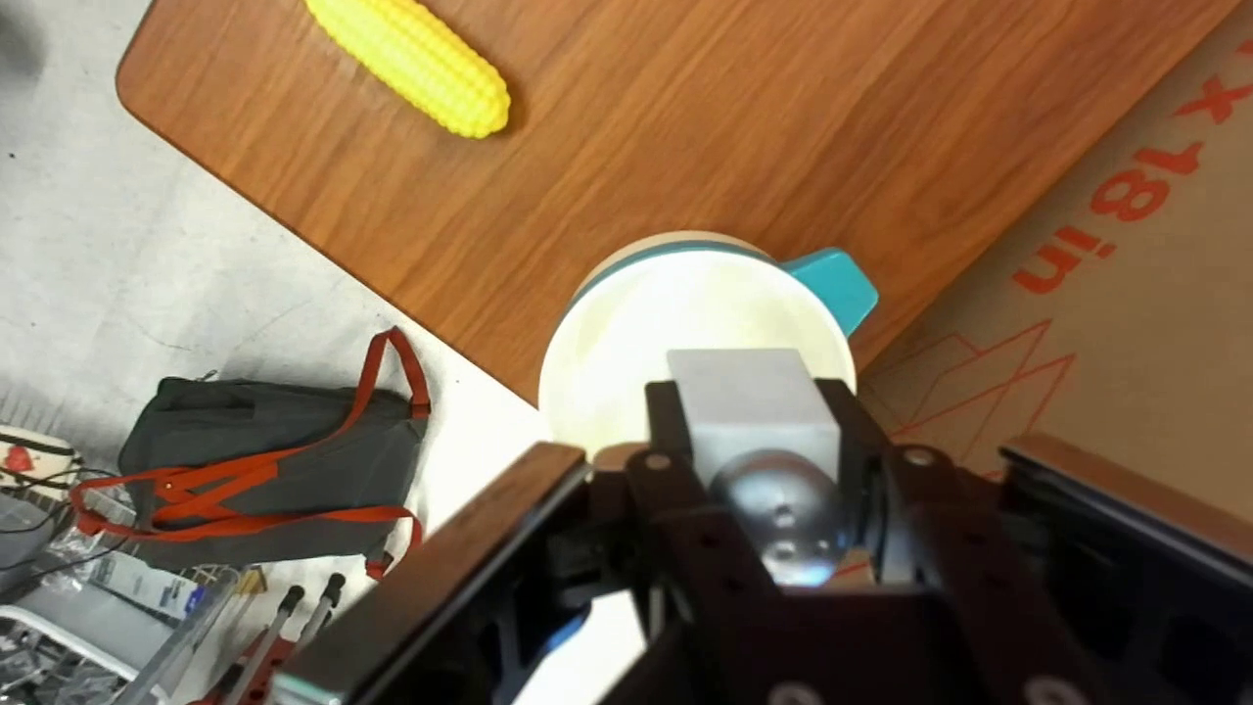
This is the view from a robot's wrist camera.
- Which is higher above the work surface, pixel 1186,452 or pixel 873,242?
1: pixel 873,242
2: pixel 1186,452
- 2: pixel 1186,452
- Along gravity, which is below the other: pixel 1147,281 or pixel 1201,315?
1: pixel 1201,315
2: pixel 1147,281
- 2: pixel 1147,281
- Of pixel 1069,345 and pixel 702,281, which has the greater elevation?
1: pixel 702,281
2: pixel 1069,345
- 1: pixel 702,281
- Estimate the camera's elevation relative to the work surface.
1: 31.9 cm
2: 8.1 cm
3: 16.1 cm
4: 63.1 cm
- 1: 31.9 cm
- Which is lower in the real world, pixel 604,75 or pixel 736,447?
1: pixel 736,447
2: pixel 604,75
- 2: pixel 604,75
